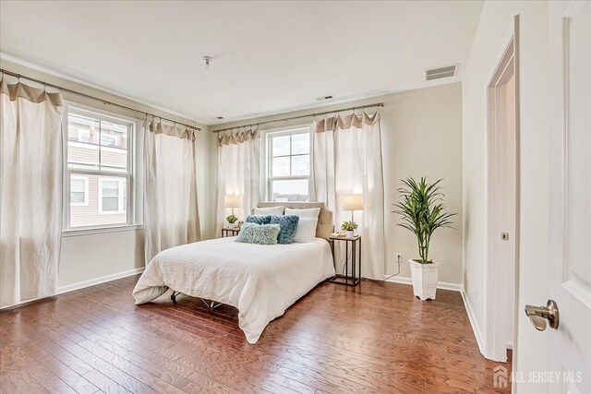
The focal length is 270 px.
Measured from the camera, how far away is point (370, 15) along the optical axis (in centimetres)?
219

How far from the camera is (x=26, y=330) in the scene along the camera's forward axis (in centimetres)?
238

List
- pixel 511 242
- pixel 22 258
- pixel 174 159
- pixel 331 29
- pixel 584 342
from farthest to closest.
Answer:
pixel 174 159, pixel 22 258, pixel 331 29, pixel 511 242, pixel 584 342

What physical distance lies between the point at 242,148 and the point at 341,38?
2.94 m

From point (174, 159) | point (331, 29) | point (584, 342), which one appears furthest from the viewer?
point (174, 159)

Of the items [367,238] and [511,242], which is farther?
[367,238]

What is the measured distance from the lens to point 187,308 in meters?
2.91

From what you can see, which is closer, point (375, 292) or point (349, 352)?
point (349, 352)

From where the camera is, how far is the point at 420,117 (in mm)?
3676

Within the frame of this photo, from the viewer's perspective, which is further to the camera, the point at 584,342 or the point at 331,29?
the point at 331,29

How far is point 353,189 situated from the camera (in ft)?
13.3

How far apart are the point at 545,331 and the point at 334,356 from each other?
4.88 feet

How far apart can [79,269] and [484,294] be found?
4442mm

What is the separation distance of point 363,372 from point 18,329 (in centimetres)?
294

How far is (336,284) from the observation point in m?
3.74

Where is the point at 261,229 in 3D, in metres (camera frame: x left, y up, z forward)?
(0.43, -0.41, 3.49)

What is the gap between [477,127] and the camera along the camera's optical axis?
93.1 inches

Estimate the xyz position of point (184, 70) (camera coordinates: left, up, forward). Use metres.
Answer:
(1.28, 1.45, 3.13)

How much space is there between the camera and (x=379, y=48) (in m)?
2.69

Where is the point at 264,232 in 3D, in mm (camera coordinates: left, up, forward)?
(393, -446, 3461)

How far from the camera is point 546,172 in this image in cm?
100

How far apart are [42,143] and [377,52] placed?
3815 mm

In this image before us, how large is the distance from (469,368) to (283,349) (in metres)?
1.30
